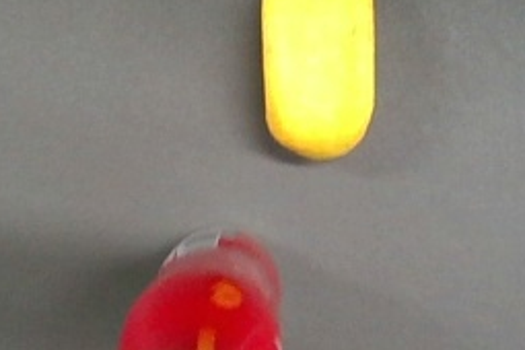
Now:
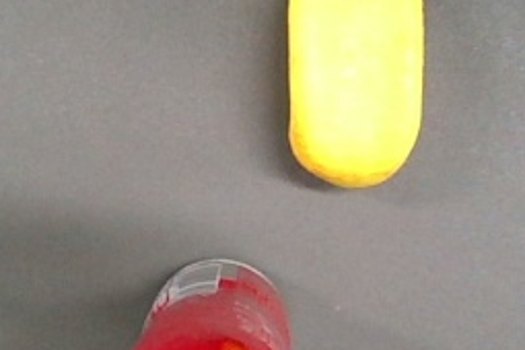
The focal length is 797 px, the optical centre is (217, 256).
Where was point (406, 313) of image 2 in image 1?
[373, 271]
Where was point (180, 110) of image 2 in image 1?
[174, 97]
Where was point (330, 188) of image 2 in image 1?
[302, 161]
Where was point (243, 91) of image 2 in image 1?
[228, 80]
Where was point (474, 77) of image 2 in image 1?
[426, 64]
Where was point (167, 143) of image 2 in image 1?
[164, 125]
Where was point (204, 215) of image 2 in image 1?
[197, 187]
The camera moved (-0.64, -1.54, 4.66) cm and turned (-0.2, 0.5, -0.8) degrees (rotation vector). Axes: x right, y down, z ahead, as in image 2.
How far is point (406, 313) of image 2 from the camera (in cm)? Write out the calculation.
Match in image 1: (373, 271)
Lens distortion: small
With the camera's turn undone = (373, 271) rotated by (0.2, -0.5, 0.8) degrees = (366, 270)
Shift in y = 270 − 313 = -43 px
Pixels from centre = 270 − 256 = 14 px
Depth = (focal length × move down − pixels from centre × move ahead) / shift = (797 × (-1.54) − 14 × 4.66) / (-43) = (-1227.38 − 65.24) / (-43) = -1292.62 / (-43) = 30.1 cm
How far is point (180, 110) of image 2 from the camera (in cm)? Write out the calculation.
Match in image 1: (174, 97)
Lens distortion: small
With the camera's turn undone = (174, 97) rotated by (0.2, -0.5, 0.8) degrees = (169, 93)
Shift in y = 93 − 110 = -17 px
Pixels from centre = 93 − 256 = -163 px
Depth = (focal length × move down − pixels from centre × move ahead) / shift = (797 × (-1.54) − (-163) × 4.66) / (-17) = (-1227.38 − (-759.58)) / (-17) = -467.8 / (-17) = 27.5 cm
